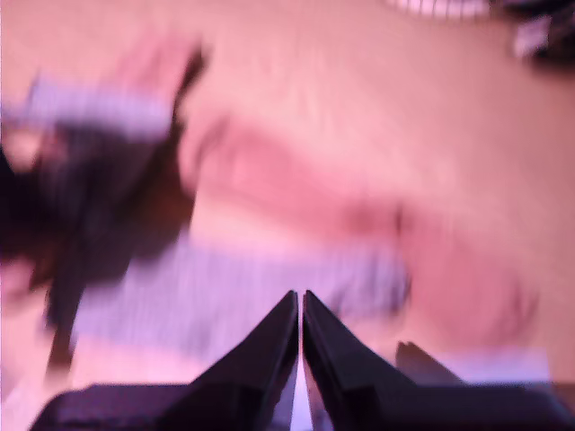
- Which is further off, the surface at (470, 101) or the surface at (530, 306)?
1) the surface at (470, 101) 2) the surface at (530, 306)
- 1)
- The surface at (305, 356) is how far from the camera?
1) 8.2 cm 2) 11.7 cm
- 2)
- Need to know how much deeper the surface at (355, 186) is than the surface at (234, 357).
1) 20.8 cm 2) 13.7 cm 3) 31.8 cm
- 1)
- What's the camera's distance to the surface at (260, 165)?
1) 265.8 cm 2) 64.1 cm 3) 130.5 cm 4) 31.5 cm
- 4)
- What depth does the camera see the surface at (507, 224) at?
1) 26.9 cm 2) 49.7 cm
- 1)
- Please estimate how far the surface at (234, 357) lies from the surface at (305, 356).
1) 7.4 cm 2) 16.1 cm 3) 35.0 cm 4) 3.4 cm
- 4)
